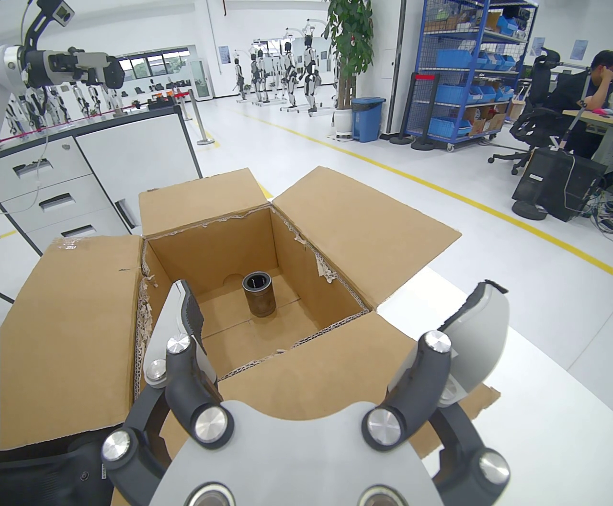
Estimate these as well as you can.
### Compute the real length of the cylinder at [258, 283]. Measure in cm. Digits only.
8.2

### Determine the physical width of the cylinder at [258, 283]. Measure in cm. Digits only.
4.7

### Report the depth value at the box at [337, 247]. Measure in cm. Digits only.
30.8

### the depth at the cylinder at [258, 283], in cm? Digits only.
43.5

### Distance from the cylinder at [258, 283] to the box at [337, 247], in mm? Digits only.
191

